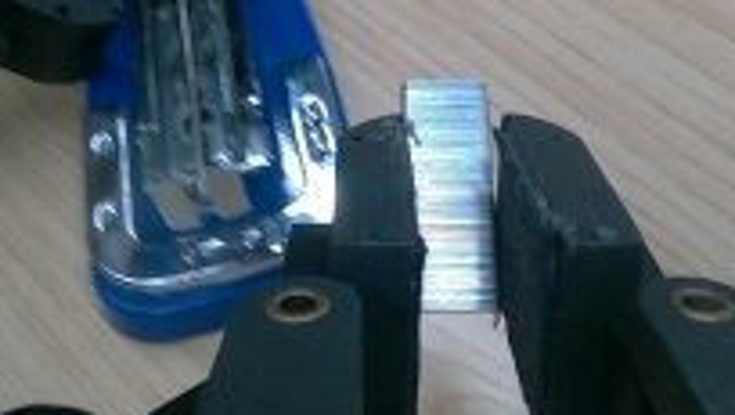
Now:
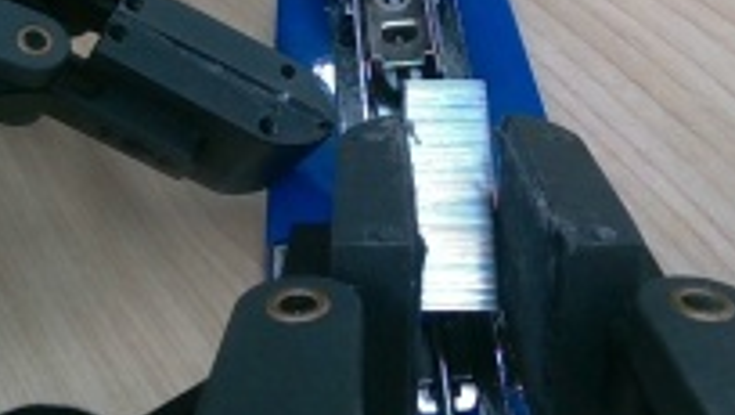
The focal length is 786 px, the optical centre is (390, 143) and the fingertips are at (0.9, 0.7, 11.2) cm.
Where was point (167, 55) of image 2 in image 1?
out of view
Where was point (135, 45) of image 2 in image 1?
out of view
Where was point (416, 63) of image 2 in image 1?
out of view
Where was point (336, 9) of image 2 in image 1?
out of view
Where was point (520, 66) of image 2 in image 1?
out of view
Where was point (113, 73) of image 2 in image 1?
out of view
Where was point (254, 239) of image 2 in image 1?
[77, 126]
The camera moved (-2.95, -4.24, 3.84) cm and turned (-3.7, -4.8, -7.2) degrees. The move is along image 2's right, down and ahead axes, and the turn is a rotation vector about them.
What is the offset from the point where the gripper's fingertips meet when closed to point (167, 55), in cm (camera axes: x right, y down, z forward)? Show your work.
In image 1: out of view, so can't triangulate
Depth ≈ 12.1 cm
Right of the camera = (x - centre x) · depth / focal length = (167 - 390) · 12.1 / 786 = -3.4 cm
Down from the camera = (y - centre y) · depth / focal length = (55 - 143) · 12.1 / 786 = -1.4 cm
From the fingertips = (right, down, depth) - fingertips = (-3.4, -1.4, 12.1) - (0.9, 0.7, 11.2) = (-4.3, -2.1, 0.9) cm
Would the fingertips close on that exact spot? maybe
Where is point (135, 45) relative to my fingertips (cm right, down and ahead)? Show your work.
In image 1: out of view, so can't triangulate
Depth ≈ 11.9 cm
Right of the camera = (x - centre x) · depth / focal length = (135 - 390) · 11.9 / 786 = -3.9 cm
Down from the camera = (y - centre y) · depth / focal length = (45 - 143) · 11.9 / 786 = -1.5 cm
From the fingertips = (right, down, depth) - fingertips = (-3.9, -1.5, 11.9) - (0.9, 0.7, 11.2) = (-4.8, -2.2, 0.7) cm
Would the fingertips close on that exact spot? no
